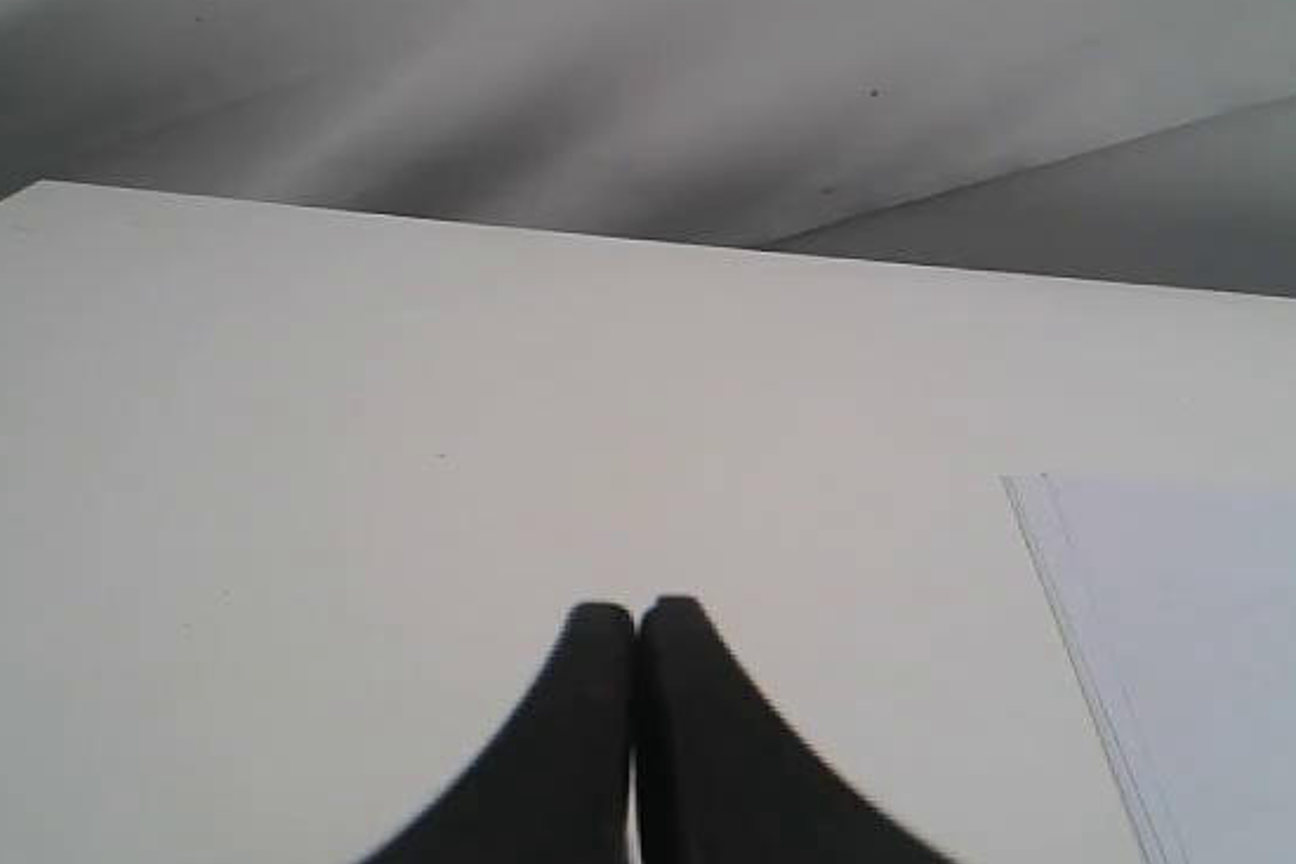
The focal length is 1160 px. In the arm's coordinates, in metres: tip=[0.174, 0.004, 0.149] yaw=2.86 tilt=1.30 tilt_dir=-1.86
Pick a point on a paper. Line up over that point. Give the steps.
Paper: pixel (1219, 613)
Where the gripper would land: below the picture
Offset right in the picture ≈ 0.220 m
Offset up in the picture ≈ 0.223 m
Picture right, in the arm's axes = (cos(yaw), sin(yaw)) = (cos(2.86), sin(2.86)) = (-0.961, 0.278)
Picture up, in the arm's axes = (-sin(yaw), cos(yaw)) = (-0.278, -0.961)
Move = offset right · picture right + offset up · picture up = 0.220 · (-0.961, 0.278) + 0.223 · (-0.278, -0.961) = (-0.273, -0.153) m
Goal = tip + move = (0.174, 0.004) + (-0.273, -0.153) = (-0.099, -0.149) m
Distance to move = √((-0.273)² + (-0.153)²) = 0.313 m
Already lined up (within 0.02 m)? 0.313 ≥ 0.02, so no
